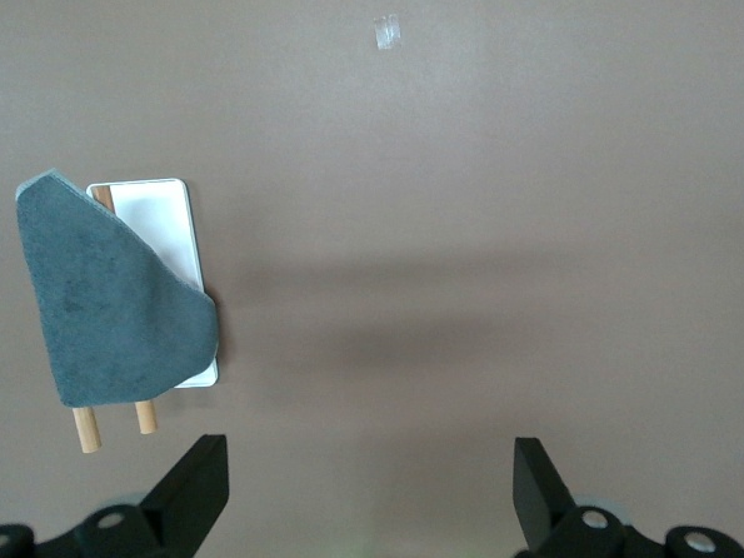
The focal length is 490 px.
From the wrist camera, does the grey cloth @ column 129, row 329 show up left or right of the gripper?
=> left
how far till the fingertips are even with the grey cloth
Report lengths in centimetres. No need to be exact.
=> 27
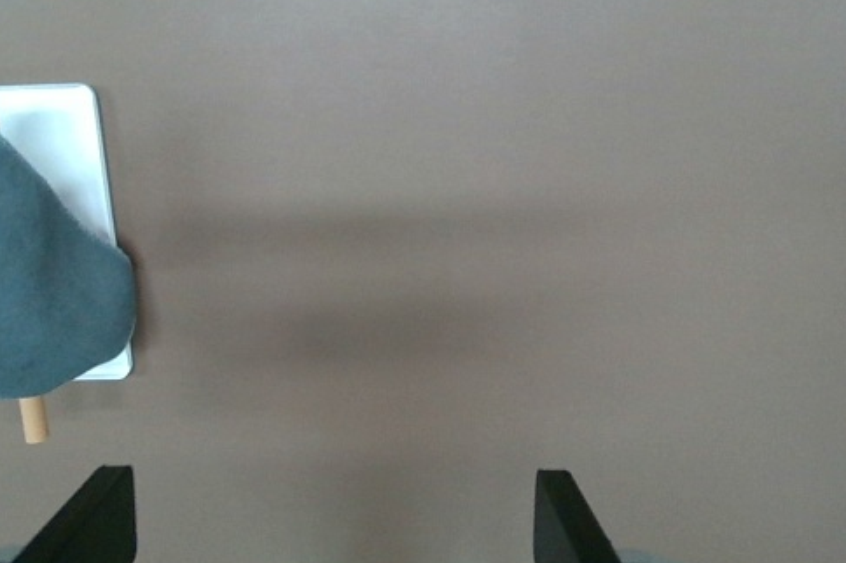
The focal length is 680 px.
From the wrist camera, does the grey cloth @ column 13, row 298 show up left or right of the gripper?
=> left
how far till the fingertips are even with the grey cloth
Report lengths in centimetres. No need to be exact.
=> 26
